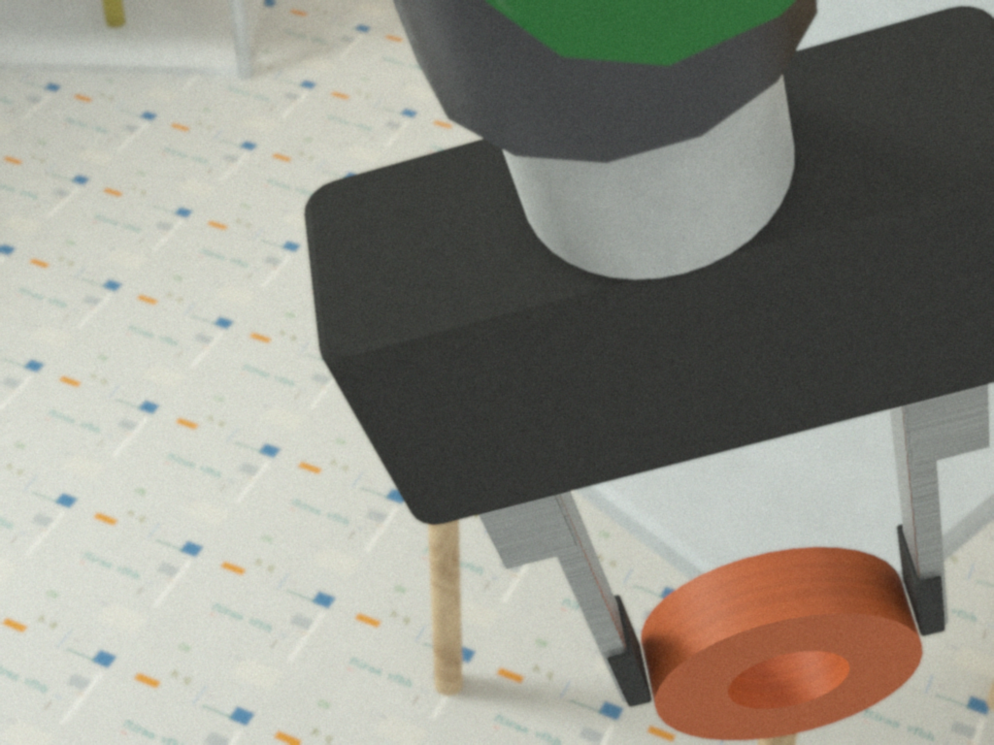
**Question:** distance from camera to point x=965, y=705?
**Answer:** 173 centimeters.

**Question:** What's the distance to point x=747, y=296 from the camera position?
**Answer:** 30 centimeters.

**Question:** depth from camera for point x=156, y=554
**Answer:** 187 centimeters.

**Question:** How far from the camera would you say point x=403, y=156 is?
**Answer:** 238 centimeters.

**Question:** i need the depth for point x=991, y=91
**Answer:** 30 centimeters.

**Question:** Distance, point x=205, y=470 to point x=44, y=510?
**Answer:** 18 centimeters.

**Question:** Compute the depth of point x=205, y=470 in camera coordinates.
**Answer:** 196 centimeters.

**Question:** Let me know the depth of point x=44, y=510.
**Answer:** 192 centimeters.

